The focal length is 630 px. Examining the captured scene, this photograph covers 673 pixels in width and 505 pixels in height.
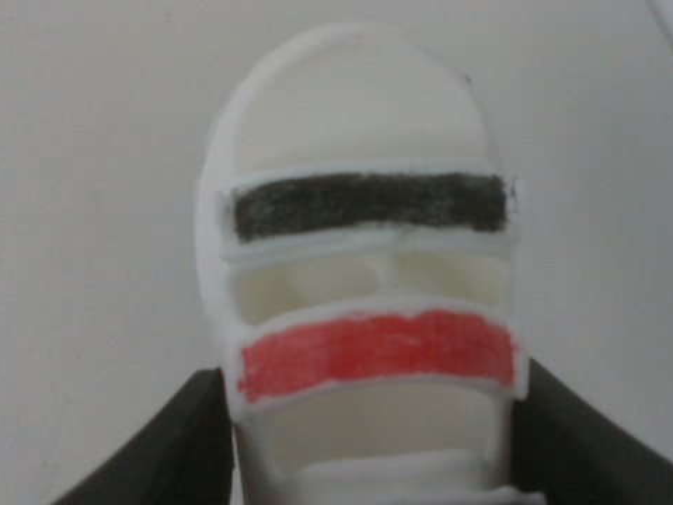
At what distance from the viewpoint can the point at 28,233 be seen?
25.2 cm

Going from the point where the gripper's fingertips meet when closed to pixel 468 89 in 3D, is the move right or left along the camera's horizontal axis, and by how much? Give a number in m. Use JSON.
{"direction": "right", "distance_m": 0.055}

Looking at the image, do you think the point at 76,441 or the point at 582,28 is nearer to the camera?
the point at 76,441

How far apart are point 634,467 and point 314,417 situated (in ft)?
0.15

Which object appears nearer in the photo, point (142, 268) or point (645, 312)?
point (142, 268)

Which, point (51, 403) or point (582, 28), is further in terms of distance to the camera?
point (582, 28)

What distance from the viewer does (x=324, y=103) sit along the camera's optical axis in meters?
0.11

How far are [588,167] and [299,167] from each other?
0.860ft

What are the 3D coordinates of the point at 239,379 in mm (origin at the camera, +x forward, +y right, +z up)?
(98, -15, -20)

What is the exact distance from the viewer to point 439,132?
10.8 centimetres

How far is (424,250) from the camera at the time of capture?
0.10 m

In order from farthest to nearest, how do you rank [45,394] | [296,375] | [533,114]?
[533,114] → [45,394] → [296,375]

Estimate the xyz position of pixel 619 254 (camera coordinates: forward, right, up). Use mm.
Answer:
(331, 148, -1)

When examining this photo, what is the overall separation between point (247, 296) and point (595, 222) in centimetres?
27.0

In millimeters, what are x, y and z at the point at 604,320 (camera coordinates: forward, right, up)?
(330, 140, -36)

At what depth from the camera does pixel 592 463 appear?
3.17 inches

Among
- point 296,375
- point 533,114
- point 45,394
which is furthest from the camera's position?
point 533,114

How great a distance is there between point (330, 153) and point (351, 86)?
13 millimetres

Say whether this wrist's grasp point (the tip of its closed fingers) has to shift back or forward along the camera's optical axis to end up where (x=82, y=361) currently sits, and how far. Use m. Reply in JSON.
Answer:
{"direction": "forward", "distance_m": 0.140}

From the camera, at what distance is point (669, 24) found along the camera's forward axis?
1.011 feet

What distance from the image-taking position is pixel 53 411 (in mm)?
258

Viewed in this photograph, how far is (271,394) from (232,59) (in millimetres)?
201

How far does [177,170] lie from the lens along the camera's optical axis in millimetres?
263

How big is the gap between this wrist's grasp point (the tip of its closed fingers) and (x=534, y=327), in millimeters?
220

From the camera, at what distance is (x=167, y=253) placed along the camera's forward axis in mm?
265

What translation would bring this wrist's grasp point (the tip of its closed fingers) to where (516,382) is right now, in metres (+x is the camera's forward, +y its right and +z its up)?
(-0.010, 0.024, 0.009)

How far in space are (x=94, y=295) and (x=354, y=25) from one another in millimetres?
160
